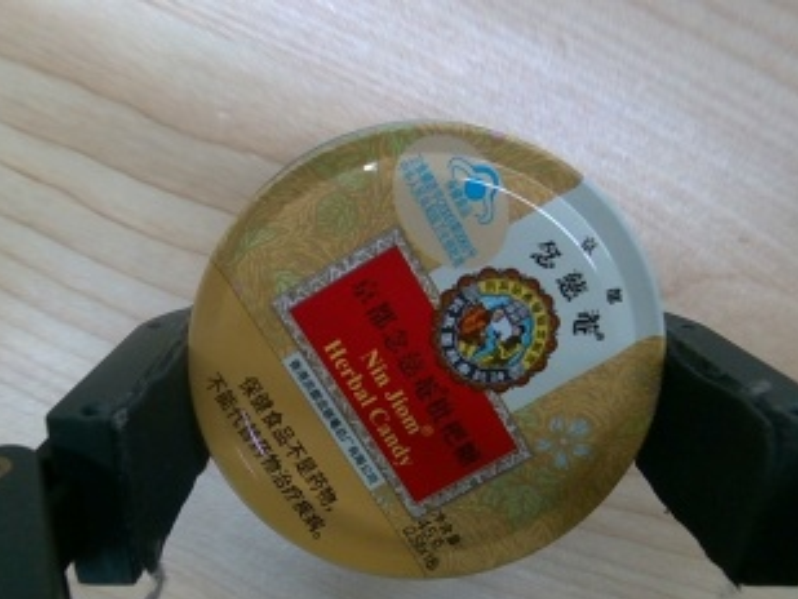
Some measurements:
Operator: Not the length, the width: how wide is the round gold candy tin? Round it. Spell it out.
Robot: Six centimetres
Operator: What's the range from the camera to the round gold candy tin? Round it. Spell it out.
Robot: Seven centimetres
